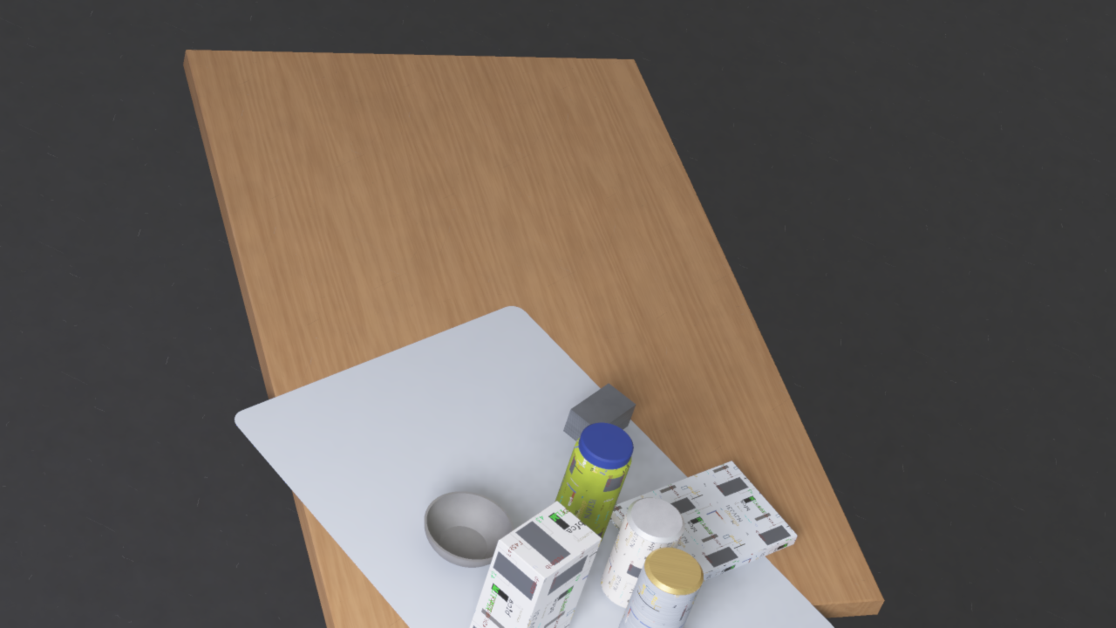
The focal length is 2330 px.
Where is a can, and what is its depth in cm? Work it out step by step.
Pixel: (637, 542)
Edges: (621, 606), (663, 500)
Size in pixels = √((663 - 621)² + (606 - 500)²) = 114 px
Real size ≈ 13.3 cm
Depth = focal length · real size / size in pixels = 2330 · 13.3 / 114 = 271.8 cm
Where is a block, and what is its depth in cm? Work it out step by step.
Pixel: (600, 411)
Edges: (571, 436), (627, 398)
Size in pixels = √((627 - 571)² + (436 - 398)²) = 68 px
Real size ≈ 8.4 cm
Depth = focal length · real size / size in pixels = 2330 · 8.4 / 68 = 287.8 cm
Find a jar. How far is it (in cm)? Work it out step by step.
Pixel: (596, 474)
Edges: (567, 467), (620, 488)
Size in pixels = √((620 - 567)² + (488 - 467)²) = 57 px
Real size ≈ 6.4 cm
Depth = focal length · real size / size in pixels = 2330 · 6.4 / 57 = 261.6 cm
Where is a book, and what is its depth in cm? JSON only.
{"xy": [721, 519], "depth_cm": 271.7}
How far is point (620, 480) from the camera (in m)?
2.575
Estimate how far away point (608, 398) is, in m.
2.787
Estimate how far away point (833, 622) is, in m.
3.918
